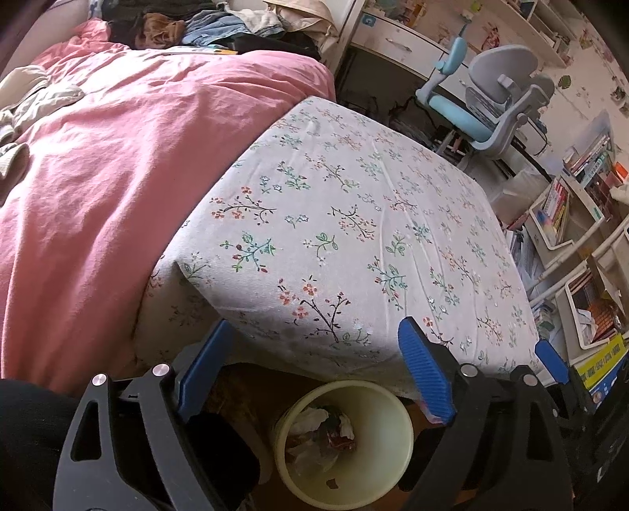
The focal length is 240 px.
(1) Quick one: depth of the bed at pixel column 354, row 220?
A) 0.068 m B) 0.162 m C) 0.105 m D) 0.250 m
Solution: D
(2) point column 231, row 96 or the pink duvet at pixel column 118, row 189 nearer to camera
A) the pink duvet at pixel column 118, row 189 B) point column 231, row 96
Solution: A
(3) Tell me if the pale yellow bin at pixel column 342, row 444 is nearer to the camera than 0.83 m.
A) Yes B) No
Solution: A
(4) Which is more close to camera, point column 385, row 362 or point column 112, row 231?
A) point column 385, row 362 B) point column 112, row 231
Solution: B
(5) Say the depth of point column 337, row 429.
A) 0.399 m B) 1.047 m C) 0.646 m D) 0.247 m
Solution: A
